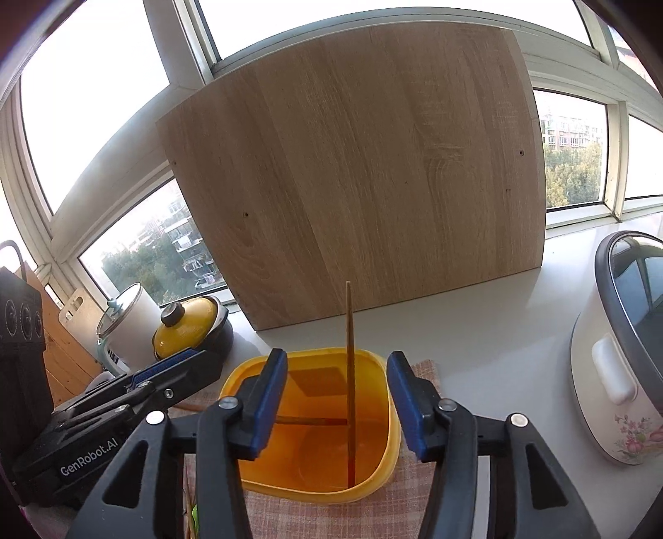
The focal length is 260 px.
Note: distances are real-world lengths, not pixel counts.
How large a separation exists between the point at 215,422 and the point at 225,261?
0.354m

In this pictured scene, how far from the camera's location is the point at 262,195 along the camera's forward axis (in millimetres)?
321

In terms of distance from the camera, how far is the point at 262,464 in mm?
196

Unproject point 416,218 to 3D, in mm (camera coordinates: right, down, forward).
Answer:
(114, -95, 328)

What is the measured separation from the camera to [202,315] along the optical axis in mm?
396

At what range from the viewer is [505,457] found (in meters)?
0.053

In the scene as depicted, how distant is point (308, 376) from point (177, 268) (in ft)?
1.717

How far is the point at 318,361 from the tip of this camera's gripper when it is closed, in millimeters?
82

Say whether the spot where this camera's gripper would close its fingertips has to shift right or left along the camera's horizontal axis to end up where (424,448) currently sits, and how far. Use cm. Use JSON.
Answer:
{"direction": "right", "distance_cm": 2.7}

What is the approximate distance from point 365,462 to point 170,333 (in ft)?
1.196

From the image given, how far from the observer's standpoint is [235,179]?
0.309 metres

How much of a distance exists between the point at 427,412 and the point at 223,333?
0.404 meters

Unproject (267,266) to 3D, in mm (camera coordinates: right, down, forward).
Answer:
(-102, -33, 383)

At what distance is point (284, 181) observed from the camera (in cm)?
31.0

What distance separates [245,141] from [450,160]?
26.9 cm

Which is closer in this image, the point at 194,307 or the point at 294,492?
the point at 294,492

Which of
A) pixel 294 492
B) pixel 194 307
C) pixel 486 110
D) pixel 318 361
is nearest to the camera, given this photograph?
pixel 294 492

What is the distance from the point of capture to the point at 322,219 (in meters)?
0.338

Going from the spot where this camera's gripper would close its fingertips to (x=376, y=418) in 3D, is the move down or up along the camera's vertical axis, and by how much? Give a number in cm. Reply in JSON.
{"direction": "down", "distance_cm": 11.1}

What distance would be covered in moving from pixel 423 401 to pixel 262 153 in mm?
324

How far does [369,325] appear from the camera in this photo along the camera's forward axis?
39.3 centimetres

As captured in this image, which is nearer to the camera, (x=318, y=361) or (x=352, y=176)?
(x=318, y=361)

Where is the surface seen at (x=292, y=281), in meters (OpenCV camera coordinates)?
(-0.065, -0.010, 0.397)

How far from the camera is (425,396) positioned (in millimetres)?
84

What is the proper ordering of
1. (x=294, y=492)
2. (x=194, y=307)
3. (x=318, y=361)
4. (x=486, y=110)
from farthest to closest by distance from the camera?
(x=194, y=307)
(x=486, y=110)
(x=318, y=361)
(x=294, y=492)

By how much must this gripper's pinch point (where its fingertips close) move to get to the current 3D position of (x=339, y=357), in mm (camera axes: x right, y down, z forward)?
(4, 19, 69)

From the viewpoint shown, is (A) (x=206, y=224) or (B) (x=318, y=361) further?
(A) (x=206, y=224)
